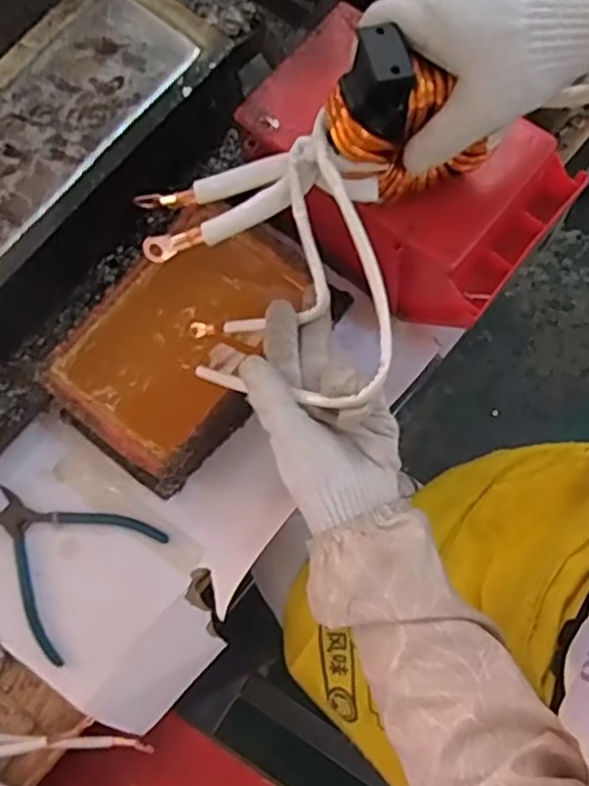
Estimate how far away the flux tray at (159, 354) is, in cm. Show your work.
Edge pixels: (284, 235), (96, 445)
Physical size ~ 22.8 cm
Size in pixels = sqrt((284 - 96)**2 + (445 - 235)**2) = 282 px
Focal length ~ 690 px
Distance from the camera = focal length * physical size / size in pixels = 690 * 22.8 / 282 = 55.8 cm
